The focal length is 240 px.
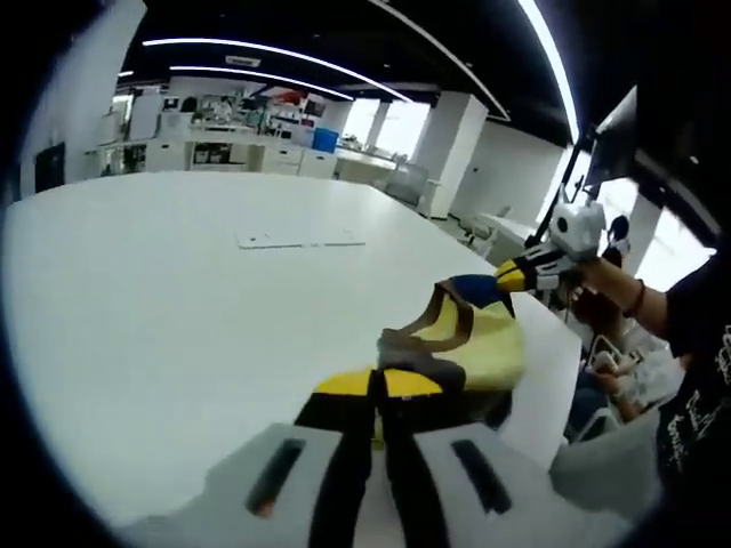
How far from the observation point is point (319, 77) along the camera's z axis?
4.490 m

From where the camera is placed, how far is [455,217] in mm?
4786

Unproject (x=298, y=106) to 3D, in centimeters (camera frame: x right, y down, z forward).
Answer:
(-183.2, -391.8, 461.8)

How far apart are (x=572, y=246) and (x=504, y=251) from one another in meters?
2.310

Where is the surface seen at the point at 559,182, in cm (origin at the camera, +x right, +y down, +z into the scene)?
(332.6, -158.5, 319.8)

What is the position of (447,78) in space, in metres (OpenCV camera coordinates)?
(1.264, -3.354, 3.088)

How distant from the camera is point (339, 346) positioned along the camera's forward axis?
28.6 cm

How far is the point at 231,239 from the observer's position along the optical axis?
15.76 inches

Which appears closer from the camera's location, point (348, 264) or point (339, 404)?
point (339, 404)

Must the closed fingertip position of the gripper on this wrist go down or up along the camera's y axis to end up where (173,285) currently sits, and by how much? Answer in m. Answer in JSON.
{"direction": "up", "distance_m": 0.028}

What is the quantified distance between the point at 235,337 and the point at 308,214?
0.440m

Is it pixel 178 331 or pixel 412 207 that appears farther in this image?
pixel 412 207

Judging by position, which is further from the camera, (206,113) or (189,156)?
(206,113)

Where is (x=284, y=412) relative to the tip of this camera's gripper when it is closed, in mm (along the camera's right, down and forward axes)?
(-83, 85, 64)

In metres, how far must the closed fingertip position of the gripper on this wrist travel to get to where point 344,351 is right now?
0.169

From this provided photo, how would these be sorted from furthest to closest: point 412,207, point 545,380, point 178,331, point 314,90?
point 314,90
point 412,207
point 545,380
point 178,331

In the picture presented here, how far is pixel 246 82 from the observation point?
3.722m

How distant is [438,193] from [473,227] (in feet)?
4.689

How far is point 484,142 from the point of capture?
4.076 m

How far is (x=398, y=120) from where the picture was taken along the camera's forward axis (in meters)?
4.847

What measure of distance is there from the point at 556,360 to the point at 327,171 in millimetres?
2482

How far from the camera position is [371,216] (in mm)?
765

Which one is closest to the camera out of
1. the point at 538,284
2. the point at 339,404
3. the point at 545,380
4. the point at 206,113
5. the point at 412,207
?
the point at 339,404

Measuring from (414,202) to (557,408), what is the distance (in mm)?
2667

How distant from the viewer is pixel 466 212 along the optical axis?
4598 mm

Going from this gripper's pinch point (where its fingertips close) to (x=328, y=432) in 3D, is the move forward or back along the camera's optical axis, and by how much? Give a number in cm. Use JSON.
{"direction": "back", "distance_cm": 5.9}

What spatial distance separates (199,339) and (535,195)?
481.3 centimetres
